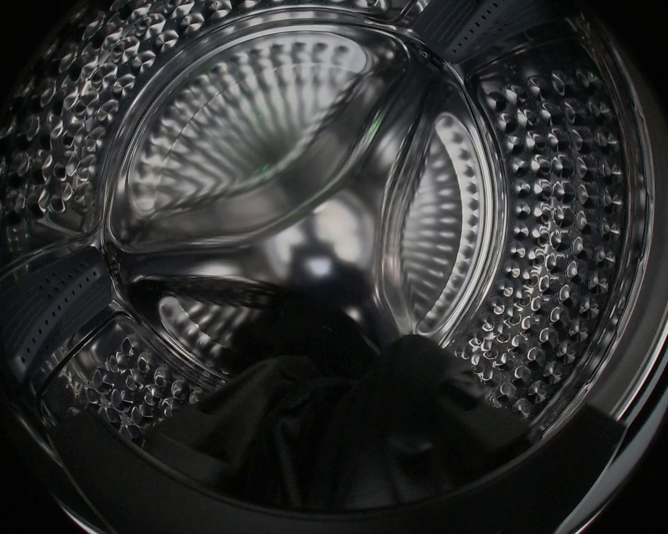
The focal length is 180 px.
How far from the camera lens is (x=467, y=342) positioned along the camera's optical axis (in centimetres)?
21.2

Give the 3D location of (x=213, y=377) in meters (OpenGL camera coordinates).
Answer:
(-0.158, -0.147, -0.189)

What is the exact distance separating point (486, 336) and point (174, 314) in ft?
1.285

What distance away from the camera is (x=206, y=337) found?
184 millimetres

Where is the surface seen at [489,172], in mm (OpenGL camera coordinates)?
(197, 119, -166)

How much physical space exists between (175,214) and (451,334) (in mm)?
371

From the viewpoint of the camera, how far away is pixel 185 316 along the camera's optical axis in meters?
0.170

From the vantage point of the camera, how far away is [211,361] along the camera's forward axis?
7.36 inches

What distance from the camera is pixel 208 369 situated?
187 millimetres

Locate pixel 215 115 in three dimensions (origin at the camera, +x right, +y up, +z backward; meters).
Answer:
(-0.092, 0.118, -0.100)

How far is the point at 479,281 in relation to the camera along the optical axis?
0.701 ft

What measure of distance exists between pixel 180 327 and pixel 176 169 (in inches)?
6.84

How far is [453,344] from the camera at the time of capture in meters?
0.231

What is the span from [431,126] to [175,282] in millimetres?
290

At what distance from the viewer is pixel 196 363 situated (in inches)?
7.28

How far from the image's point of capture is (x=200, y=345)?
7.19 inches

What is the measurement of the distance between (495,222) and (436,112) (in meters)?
0.162

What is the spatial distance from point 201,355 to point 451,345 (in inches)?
13.85
